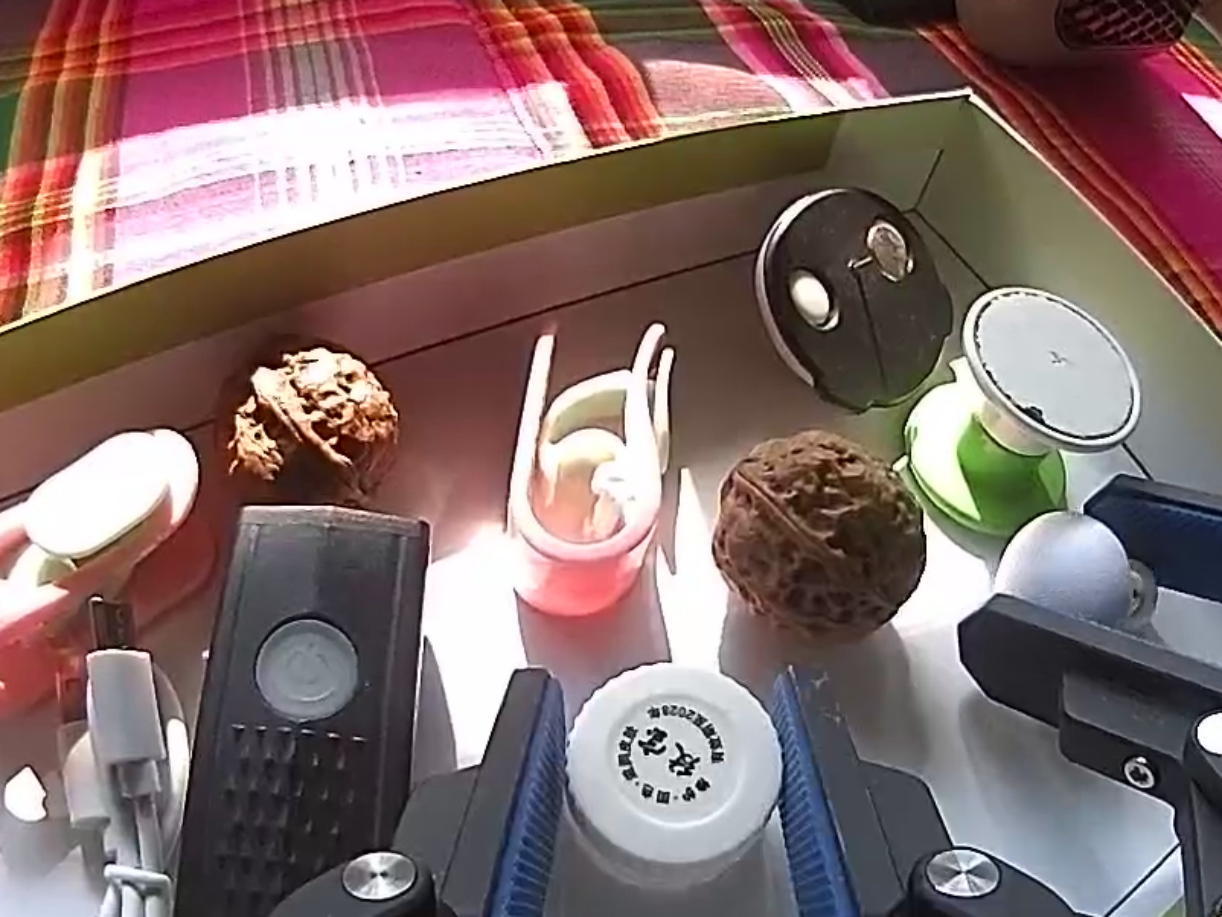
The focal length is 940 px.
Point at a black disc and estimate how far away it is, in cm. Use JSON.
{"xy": [857, 316], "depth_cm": 16.6}
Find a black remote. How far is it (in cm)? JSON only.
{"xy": [308, 719], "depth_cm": 10.2}
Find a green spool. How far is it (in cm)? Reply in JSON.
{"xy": [1032, 415], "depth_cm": 13.8}
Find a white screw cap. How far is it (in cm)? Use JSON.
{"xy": [674, 773], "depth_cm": 10.8}
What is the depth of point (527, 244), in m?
0.156
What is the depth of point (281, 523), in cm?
11.5
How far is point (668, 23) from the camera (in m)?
0.252
